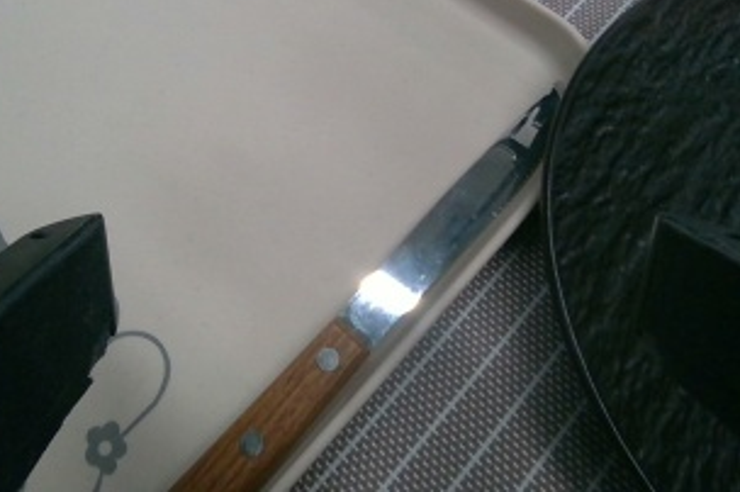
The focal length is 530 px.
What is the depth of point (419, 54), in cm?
18.5
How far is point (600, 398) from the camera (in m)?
0.120
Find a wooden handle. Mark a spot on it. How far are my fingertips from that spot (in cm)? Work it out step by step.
Where the fingertips would meet: at (364, 230), depth ~ 11.2 cm
Wooden handle: at (234, 466), depth ~ 12.7 cm
Forward = object depth - fingertip depth = 12.7 - 11.2 = 1.5 cm
Right of the fingertips ~ -3.0 cm
Down from the fingertips ~ 5.8 cm
Straight-line distance = sqrt(forward**2 + right**2 + down**2) = sqrt(1.5**2 + (-3.0)**2 + 5.8**2) = 6.7 cm
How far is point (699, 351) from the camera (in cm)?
7.7
